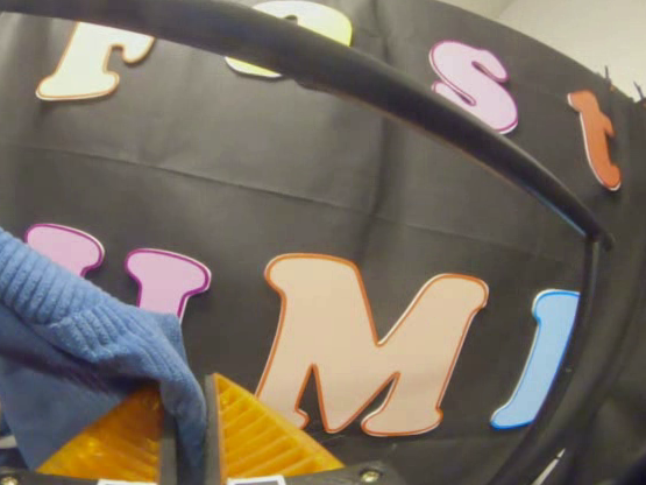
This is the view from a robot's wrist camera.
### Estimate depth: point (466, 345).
0.54m

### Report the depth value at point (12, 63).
0.48m

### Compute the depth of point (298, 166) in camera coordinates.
0.53m

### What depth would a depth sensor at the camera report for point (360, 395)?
0.49m

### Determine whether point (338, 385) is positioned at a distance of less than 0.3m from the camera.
No

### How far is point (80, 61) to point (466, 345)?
0.88m

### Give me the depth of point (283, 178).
0.52m

